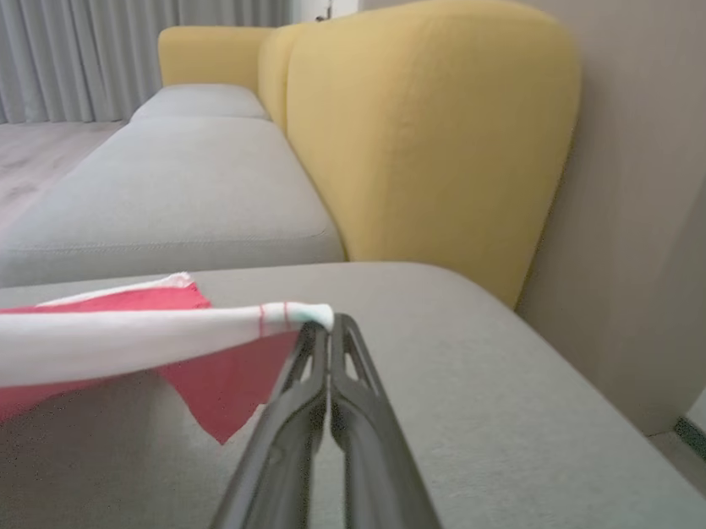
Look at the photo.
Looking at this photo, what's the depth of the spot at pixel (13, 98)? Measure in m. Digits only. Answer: 2.998
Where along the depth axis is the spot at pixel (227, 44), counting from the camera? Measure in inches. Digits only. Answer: 102.1
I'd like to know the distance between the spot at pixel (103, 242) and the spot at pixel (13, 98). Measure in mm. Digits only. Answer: 3449
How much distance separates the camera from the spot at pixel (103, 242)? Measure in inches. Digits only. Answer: 24.3
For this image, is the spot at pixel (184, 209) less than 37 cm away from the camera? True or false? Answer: False.
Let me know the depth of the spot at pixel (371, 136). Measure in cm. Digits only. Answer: 64.8
